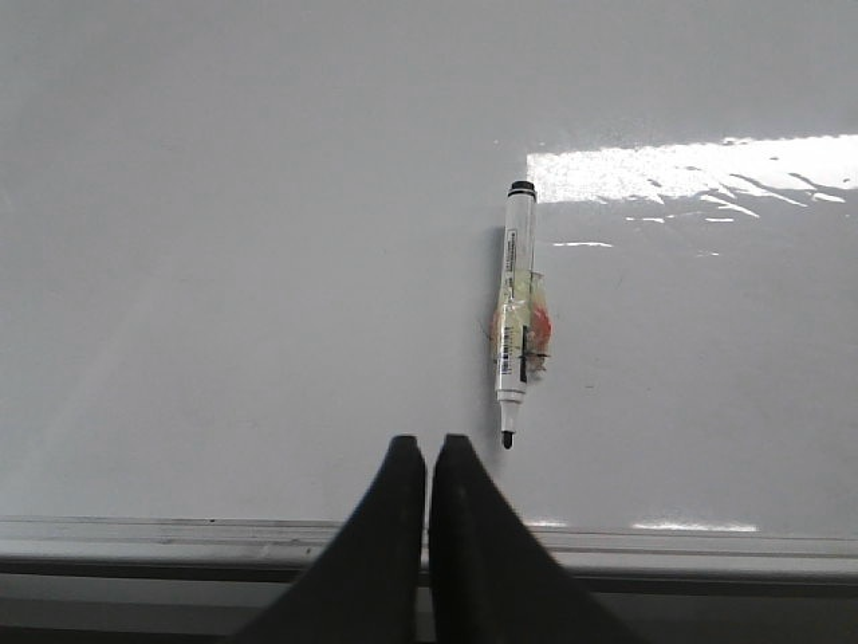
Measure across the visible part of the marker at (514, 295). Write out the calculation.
True span ≈ 13.9 cm
Edge pixels: (506, 447), (521, 182)
Apparent span = √((521 - 506)² + (447 - 182)²) = 265 px
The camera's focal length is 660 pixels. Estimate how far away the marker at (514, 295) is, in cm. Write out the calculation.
Depth = focal length × true span / apparent span = 660 × 13.9 / 265 = 34.6 cm
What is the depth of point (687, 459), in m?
0.320
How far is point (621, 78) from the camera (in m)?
0.408
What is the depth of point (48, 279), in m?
0.369
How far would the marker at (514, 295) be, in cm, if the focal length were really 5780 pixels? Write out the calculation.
Depth = focal length × true span / apparent span = 5780 × 13.9 / 265 = 303.2 cm
